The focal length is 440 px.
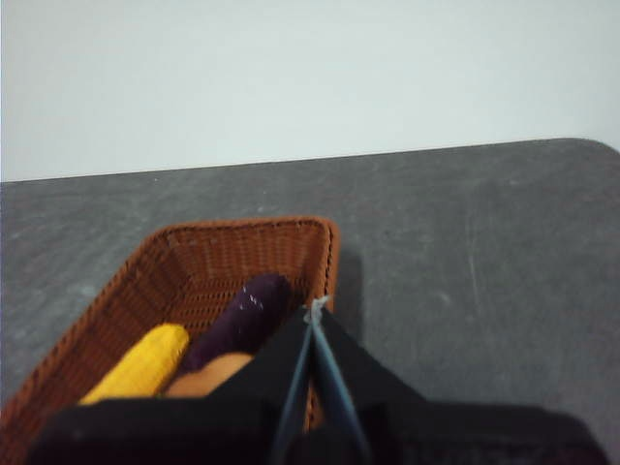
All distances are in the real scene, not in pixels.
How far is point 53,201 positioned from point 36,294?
28.7cm

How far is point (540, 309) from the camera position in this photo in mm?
384

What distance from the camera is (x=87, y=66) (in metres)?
0.702

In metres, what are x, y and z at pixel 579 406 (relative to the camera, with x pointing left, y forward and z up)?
(-0.179, 0.299, -0.120)

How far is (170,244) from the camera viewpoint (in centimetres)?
44.6

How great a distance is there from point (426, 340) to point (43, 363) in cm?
28.6

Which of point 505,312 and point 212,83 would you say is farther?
point 212,83

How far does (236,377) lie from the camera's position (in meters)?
0.086

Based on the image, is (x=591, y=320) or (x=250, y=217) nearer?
(x=591, y=320)

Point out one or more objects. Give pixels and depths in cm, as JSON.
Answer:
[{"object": "eggplant", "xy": [242, 313], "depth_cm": 34.0}, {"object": "corn cob", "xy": [140, 364], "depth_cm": 30.1}, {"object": "basket", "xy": [242, 242], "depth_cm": 44.7}, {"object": "potato", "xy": [209, 373], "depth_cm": 26.4}]

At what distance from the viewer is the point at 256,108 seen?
0.725 metres

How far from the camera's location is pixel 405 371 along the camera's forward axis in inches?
13.38

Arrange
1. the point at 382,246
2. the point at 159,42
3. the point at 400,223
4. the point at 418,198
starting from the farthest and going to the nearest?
the point at 159,42 > the point at 418,198 > the point at 400,223 > the point at 382,246

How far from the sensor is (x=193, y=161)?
778mm

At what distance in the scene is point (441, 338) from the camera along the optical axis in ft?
1.201

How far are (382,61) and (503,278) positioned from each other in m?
0.408

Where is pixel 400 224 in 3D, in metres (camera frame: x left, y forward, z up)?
(-0.102, 0.540, 0.008)

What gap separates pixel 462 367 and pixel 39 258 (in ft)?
1.683
